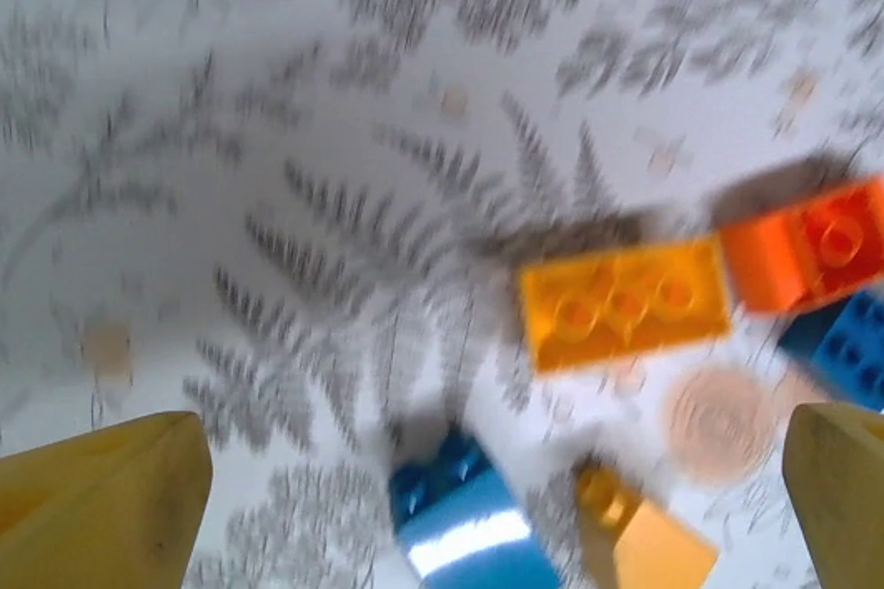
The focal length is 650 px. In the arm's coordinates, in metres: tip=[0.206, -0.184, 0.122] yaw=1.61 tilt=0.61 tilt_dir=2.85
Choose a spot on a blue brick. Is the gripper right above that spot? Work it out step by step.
Blue brick: pixel (453, 533)
Spot straight below the gripper: (415, 353)
Gap right in the picture: about 0.006 m
Gap up in the picture: about -0.042 m
Picture right, in the arm's axes = (cos(yaw), sin(yaw)) = (cos(1.61), sin(1.61)) = (-0.039, 0.999)
Picture up, in the arm's axes = (-sin(yaw), cos(yaw)) = (-0.999, -0.039)
Move = gap right * picture right + gap up * picture up = 0.006 * (-0.039, 0.999) + (-0.042) * (-0.999, -0.039) = (0.042, 0.008) m
Goal = tip + move = (0.206, -0.184) + (0.042, 0.008) = (0.248, -0.176) m
Length of the move = sqrt(0.042^2 + 0.008^2) = 0.043 m
Lined up (within 0.02 m)? 0.043 >= 0.02, so no
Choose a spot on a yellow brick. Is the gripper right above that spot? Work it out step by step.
Yellow brick: pixel (626, 305)
Spot straight below the gripper: (415, 353)
Gap right in the picture: about 0.061 m
Gap up in the picture: about 0.015 m
Picture right, in the arm's axes = (cos(yaw), sin(yaw)) = (cos(1.61), sin(1.61)) = (-0.039, 0.999)
Picture up, in the arm's axes = (-sin(yaw), cos(yaw)) = (-0.999, -0.039)
Move = gap right * picture right + gap up * picture up = 0.061 * (-0.039, 0.999) + 0.015 * (-0.999, -0.039) = (-0.017, 0.060) m
Goal = tip + move = (0.206, -0.184) + (-0.017, 0.060) = (0.189, -0.124) m
Length of the move = sqrt((-0.017)^2 + 0.060^2) = 0.062 m
Lined up (within 0.02 m)? 0.062 >= 0.02, so no
